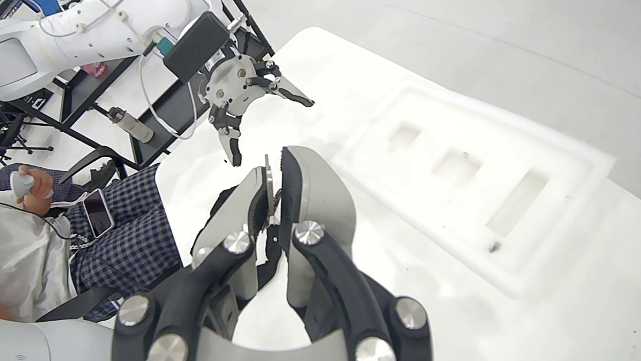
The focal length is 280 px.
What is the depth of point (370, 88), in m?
0.54
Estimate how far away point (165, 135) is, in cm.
123.8
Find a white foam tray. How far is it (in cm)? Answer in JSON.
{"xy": [495, 185], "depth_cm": 35.1}
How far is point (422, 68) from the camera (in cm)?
119.0
